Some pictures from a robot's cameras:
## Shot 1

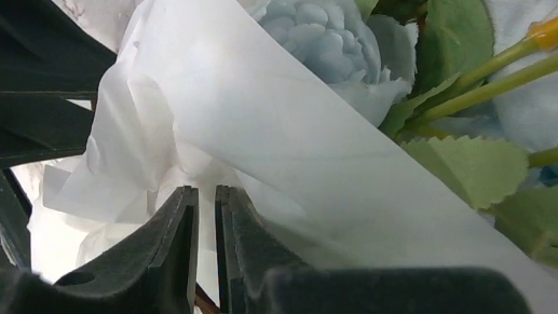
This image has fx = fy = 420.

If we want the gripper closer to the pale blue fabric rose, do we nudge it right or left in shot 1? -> right
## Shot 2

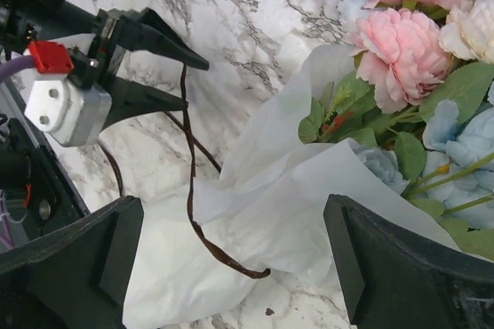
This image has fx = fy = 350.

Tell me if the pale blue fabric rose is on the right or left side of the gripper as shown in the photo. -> right
